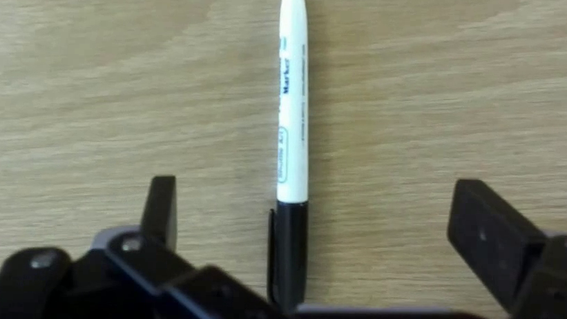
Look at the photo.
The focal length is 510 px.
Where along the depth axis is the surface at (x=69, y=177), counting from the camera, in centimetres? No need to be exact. Close to 21 centimetres.
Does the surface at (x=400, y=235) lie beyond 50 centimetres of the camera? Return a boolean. false
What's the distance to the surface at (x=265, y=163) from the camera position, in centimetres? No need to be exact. Roughly 22 centimetres.
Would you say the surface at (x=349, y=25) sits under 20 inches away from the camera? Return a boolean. true
